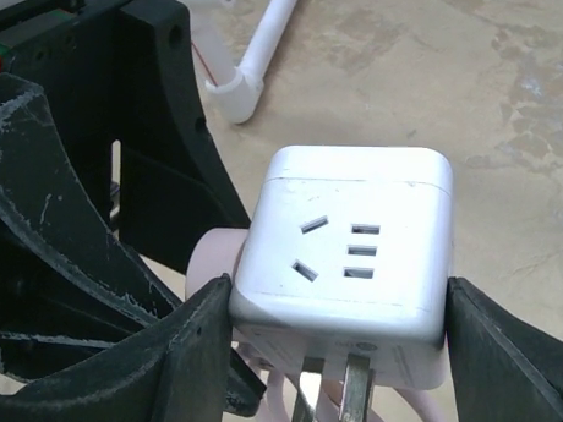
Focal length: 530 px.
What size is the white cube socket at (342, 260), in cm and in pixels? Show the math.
True size ~ 6.7 cm
Edge pixels: (335, 379), (349, 147)
Size in the image = sqrt((349 - 335)**2 + (379 - 147)**2) = 232 px
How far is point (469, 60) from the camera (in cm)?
47.5
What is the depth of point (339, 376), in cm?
15.2
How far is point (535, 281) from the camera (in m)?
0.345
